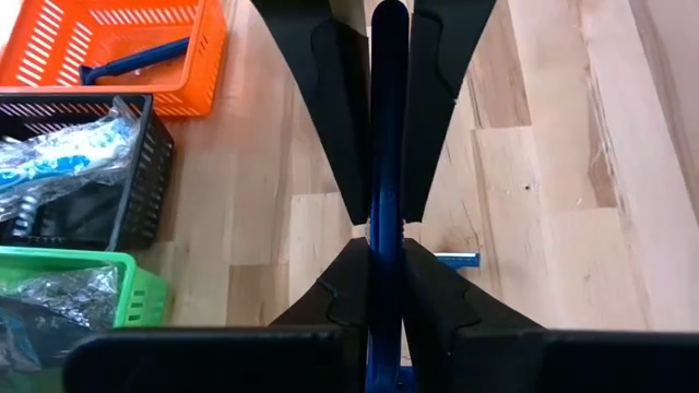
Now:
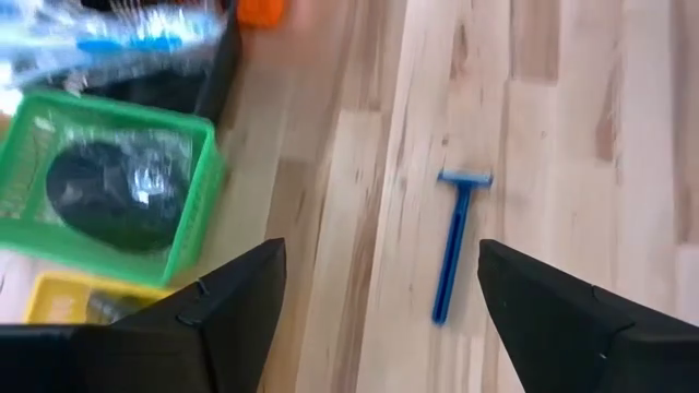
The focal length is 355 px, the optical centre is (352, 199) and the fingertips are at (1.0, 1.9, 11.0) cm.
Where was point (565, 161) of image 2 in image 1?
[559, 212]
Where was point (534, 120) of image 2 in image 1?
[513, 171]
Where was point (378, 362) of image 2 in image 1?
out of view
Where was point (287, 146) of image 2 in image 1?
[237, 249]
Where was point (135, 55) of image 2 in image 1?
[46, 179]
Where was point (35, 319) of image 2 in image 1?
out of view
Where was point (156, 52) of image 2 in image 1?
[64, 175]
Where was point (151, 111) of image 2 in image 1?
[60, 253]
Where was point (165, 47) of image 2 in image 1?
[71, 170]
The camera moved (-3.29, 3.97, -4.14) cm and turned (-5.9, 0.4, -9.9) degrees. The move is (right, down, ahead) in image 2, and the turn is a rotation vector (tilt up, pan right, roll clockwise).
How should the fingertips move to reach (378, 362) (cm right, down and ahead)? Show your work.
Match in image 1: out of view, so can't triangulate
Depth by eye ≈ 25.5 cm
Right of the camera = (x - centre x) · depth / focal length = (378 - 352) · 25.5 / 355 = 1.9 cm
Down from the camera = (y - centre y) · depth / focal length = (362 - 199) · 25.5 / 355 = 11.7 cm
From the fingertips = (right, down, depth) - fingertips = (1.9, 11.7, 25.5) - (1.0, 1.9, 11.0) = (0.9, 9.8, 14.5) cm
Would closing now pinch that exact spot? no
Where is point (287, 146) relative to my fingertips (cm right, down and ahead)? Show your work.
Match in image 1: (237, 249)
Lens distortion: small
Corrected for the turn = (237, 249) rotated by (5.9, -0.4, 9.9) degrees = (231, 192)
Parallax in x = 231 - 287 = -56 px
Pixels from centre = 231 - 352 = -121 px
Depth = (focal length · move right - pixels from centre · move ahead) / parallax = (355 · (-3.29) - (-121) · (-4.14)) / (-56) = (-1167.95 - 500.94) / (-56) = -1668.89 / (-56) = 29.8 cm
Right of the camera = (x - centre x) · depth / focal length = (287 - 352) · 29.8 / 355 = -5.5 cm
Down from the camera = (y - centre y) · depth / focal length = (146 - 199) · 29.8 / 355 = -4.4 cm
From the fingertips = (right, down, depth) - fingertips = (-5.5, -4.4, 29.8) - (1.0, 1.9, 11.0) = (-6.5, -6.3, 18.8) cm
Would closing now pinch that exact spot? no
